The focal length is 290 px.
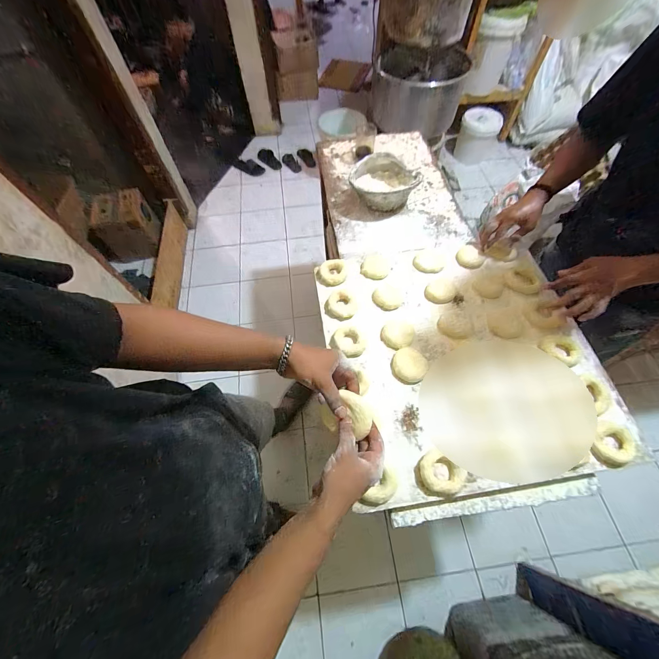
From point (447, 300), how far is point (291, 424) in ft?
3.280

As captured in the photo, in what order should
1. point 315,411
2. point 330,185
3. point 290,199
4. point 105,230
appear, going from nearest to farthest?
point 330,185
point 315,411
point 105,230
point 290,199

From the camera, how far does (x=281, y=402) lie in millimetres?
1411

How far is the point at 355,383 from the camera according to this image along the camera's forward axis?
0.467 meters

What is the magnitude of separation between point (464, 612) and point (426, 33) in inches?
106.74

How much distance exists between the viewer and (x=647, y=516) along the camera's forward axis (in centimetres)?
131.1

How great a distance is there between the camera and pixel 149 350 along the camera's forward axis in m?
0.379

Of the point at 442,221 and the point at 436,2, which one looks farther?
the point at 436,2

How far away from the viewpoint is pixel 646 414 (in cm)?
154.2

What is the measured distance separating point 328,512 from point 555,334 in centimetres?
64.1

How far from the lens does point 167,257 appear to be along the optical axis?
198.1 centimetres

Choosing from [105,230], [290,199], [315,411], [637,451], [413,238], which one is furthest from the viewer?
[290,199]

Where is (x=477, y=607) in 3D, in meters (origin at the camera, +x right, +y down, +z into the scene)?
(0.537, 1.009, 1.065)

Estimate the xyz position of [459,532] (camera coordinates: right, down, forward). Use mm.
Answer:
(585, 915, 1326)

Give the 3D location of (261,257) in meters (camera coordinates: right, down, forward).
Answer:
(-0.459, -0.488, 1.986)

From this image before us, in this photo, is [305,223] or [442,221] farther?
[305,223]

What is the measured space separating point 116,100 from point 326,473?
1.918 m

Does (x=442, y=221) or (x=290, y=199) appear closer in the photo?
(x=442, y=221)

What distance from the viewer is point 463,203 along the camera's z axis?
2.449m

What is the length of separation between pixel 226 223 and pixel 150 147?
604mm

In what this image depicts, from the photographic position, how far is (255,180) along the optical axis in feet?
7.768

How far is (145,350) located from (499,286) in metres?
0.774

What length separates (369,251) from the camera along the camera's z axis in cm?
84.2
